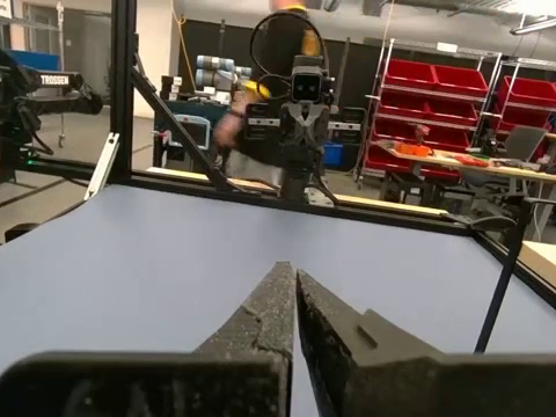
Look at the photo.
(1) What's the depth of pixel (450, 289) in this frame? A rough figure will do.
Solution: It's 53 centimetres away.
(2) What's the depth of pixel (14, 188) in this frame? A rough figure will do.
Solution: It's 290 centimetres away.
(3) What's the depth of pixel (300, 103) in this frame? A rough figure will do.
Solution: It's 58 centimetres away.
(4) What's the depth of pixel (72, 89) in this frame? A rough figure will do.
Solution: It's 86 centimetres away.
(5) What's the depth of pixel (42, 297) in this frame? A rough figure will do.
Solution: It's 36 centimetres away.
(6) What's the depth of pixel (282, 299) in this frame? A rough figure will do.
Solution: It's 8 centimetres away.
